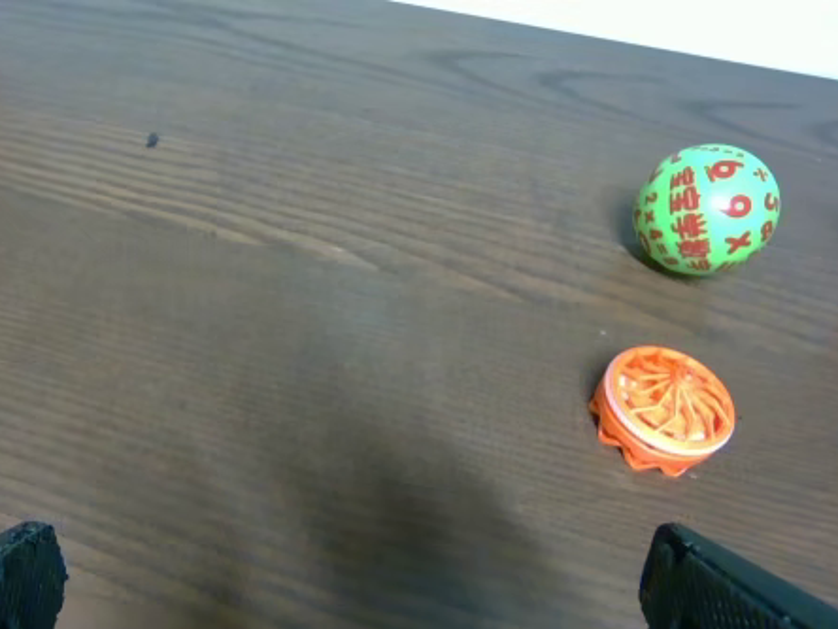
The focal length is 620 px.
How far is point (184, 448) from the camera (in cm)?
24.0
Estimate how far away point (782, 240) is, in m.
0.36
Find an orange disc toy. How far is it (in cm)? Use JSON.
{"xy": [663, 407], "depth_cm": 24.3}
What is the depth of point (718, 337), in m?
0.30
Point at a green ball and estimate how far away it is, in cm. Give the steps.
Location: (704, 214)
Edges: (690, 148), (722, 268)
Apparent size = √((722 - 690)² + (268 - 148)²) = 124 px
Physical size ≈ 6.2 cm
Distance = focal length · physical size / apparent size = 620 · 6.2 / 124 = 31.0 cm
